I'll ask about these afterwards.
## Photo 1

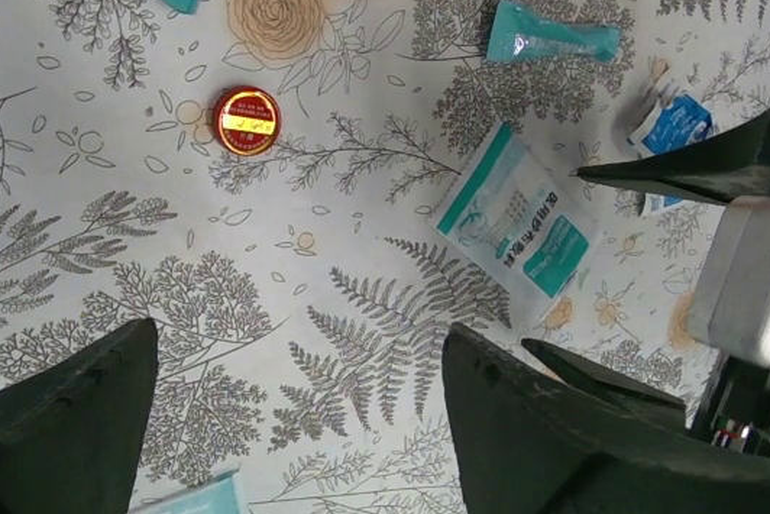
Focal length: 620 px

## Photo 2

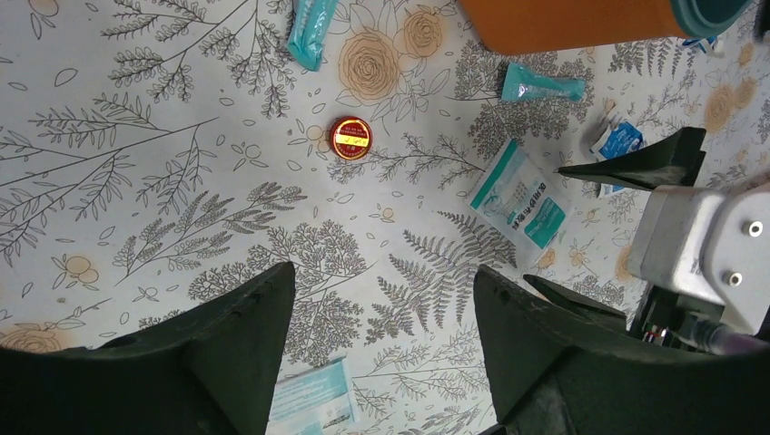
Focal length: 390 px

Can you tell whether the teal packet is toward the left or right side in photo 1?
right

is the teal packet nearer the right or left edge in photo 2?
right

